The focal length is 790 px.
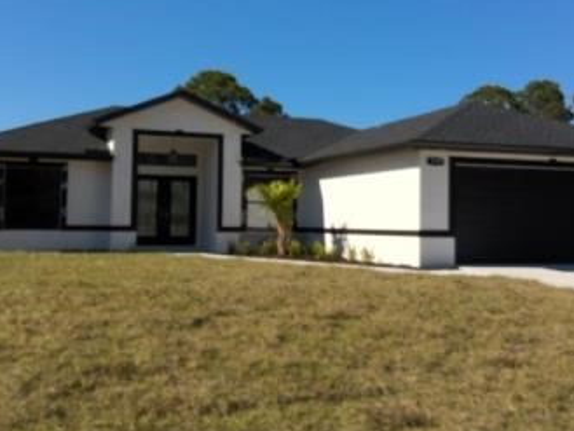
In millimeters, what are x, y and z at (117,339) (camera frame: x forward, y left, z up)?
(7782, 1642, -1201)

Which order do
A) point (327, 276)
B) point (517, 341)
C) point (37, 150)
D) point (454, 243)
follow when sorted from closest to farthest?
point (517, 341) → point (327, 276) → point (454, 243) → point (37, 150)

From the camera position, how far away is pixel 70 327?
26.6 feet

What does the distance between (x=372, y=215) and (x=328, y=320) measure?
9752 millimetres

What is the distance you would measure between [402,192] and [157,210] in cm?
784

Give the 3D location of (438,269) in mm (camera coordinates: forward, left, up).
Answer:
(16160, -3098, -1102)

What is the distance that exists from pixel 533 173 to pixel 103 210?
1076cm

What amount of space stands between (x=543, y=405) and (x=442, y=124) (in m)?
12.2

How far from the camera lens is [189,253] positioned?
61.8ft

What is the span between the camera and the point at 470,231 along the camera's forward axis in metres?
17.5

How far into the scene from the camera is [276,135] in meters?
24.7

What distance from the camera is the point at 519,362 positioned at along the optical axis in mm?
7726

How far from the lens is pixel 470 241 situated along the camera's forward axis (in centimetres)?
1748

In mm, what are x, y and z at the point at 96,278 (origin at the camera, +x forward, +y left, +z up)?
(11371, 2701, -889)

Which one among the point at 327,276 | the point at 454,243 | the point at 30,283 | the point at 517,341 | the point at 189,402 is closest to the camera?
the point at 189,402

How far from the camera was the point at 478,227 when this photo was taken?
17.5m

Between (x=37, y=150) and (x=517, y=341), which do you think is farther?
(x=37, y=150)

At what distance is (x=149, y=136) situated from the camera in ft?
69.6

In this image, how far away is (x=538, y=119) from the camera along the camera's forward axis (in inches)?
806

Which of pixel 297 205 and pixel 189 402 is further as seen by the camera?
pixel 297 205

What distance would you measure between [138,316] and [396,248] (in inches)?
374

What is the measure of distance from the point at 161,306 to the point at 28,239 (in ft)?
39.5

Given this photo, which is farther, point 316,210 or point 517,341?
point 316,210
